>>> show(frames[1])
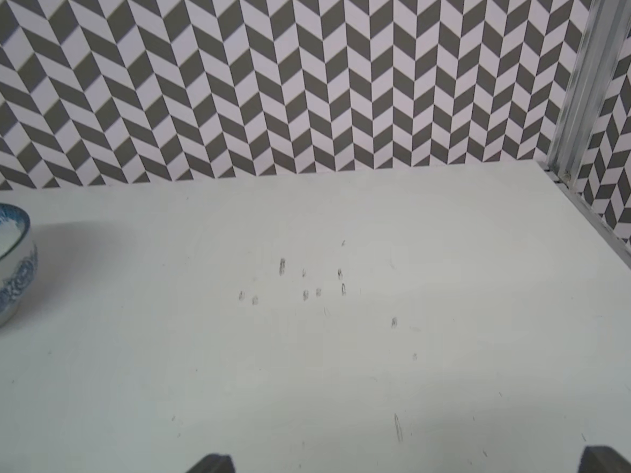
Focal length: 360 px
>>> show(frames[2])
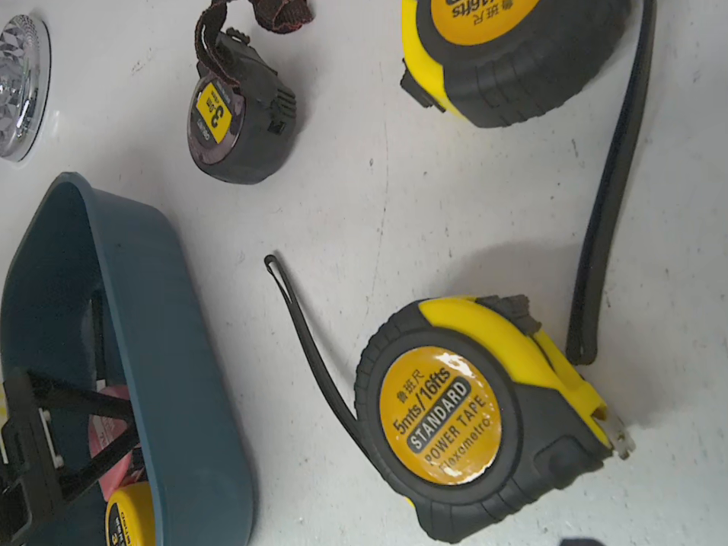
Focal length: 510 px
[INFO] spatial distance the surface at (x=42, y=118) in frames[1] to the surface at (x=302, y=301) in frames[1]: 36.8 cm
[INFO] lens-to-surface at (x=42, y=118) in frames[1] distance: 45.9 cm
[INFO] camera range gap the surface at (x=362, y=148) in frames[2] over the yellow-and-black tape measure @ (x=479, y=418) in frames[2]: 7.1 cm
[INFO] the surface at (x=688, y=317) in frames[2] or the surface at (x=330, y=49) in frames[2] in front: The surface at (x=688, y=317) in frames[2]
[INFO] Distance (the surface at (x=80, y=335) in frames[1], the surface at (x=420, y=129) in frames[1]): 40.1 cm
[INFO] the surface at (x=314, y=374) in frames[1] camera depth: 23.7 cm
